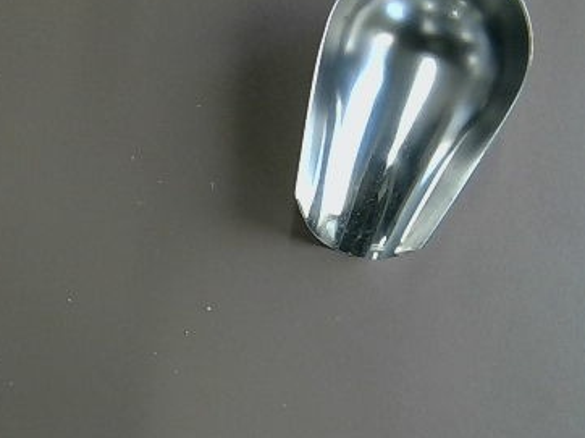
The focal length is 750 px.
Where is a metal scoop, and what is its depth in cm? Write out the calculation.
Pixel: (425, 52)
Edge pixels: (322, 43), (510, 105)
Size in the image = √((510 − 322)² + (105 − 43)²) = 198 px
Real size ≈ 9.5 cm
Distance = focal length × real size ÷ size in the image = 750 × 9.5 ÷ 198 = 36.0 cm
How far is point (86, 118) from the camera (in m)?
0.387
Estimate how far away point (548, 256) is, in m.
0.382
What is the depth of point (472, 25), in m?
0.360
